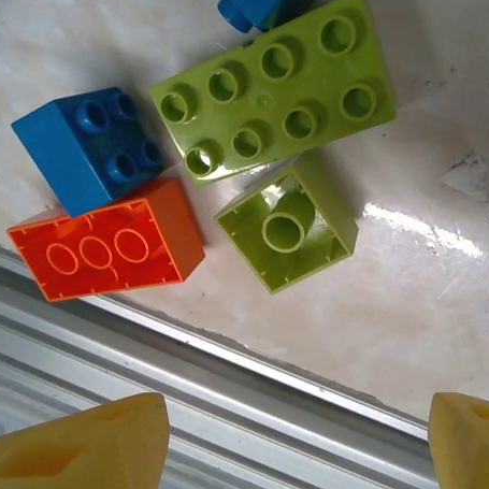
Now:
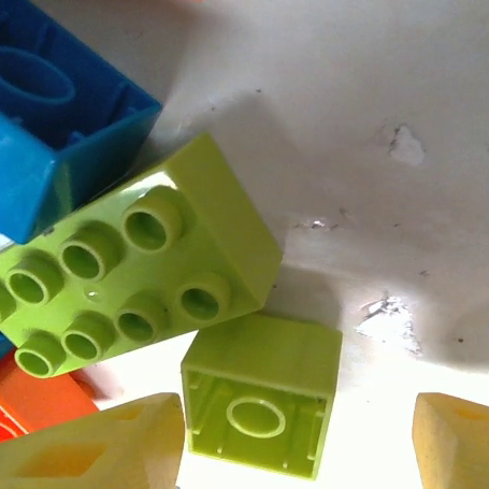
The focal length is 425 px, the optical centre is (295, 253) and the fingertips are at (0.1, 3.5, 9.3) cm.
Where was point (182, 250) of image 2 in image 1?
[351, 61]
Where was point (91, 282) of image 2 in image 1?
[273, 85]
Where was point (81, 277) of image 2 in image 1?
[270, 77]
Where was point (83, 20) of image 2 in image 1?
out of view
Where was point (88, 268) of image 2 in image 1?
[281, 66]
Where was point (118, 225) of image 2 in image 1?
[313, 33]
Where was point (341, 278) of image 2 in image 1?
[439, 130]
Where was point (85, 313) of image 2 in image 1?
[250, 121]
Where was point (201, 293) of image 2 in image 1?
[359, 95]
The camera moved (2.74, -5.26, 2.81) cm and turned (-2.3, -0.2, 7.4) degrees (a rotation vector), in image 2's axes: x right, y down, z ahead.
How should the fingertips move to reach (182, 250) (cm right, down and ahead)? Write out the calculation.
Match in image 1: (351, 61)
Lens distortion: small
With the camera's turn undone = (351, 61) rotated by (2.3, 0.2, -7.4) degrees = (327, 34)
Parallax in y = 34 - 250 = -216 px
Pixels from centre = 34 - 253 = -219 px
Depth = (focal length * move down - pixels from centre * move ahead) / parallax = (425 * (-5.26) - (-219) * 2.81) / (-216) = (-2235.5 - (-615.39)) / (-216) = -1620.11 / (-216) = 7.5 cm
Right of the camera = (x - centre x) * depth / focal length = (182 - 295) * 7.5 / 425 = -2.0 cm
Down from the camera = (y - centre y) * depth / focal length = (250 - 253) * 7.5 / 425 = -0.1 cm
From the fingertips = (right, down, depth) - fingertips = (-2.0, -0.1, 7.5) - (0.1, 3.5, 9.3) = (-2.1, -3.6, -1.8) cm
Between the fingers? no
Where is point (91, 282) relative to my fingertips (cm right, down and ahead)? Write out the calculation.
Match in image 1: (273, 85)
Lens distortion: small
With the camera's turn undone = (273, 85) rotated by (2.3, 0.2, -7.4) degrees = (251, 69)
Parallax in y = 69 - 282 = -213 px
Pixels from centre = 69 - 253 = -184 px
Depth = (focal length * move down - pixels from centre * move ahead) / parallax = (425 * (-5.26) - (-184) * 2.81) / (-213) = (-2235.5 - (-517.04)) / (-213) = -1718.46 / (-213) = 8.1 cm
Right of the camera = (x - centre x) * depth / focal length = (91 - 295) * 8.1 / 425 = -3.9 cm
Down from the camera = (y - centre y) * depth / focal length = (282 - 253) * 8.1 / 425 = 0.6 cm
From the fingertips = (right, down, depth) - fingertips = (-3.9, 0.6, 8.1) - (0.1, 3.5, 9.3) = (-4.0, -2.9, -1.2) cm
Between the fingers? no
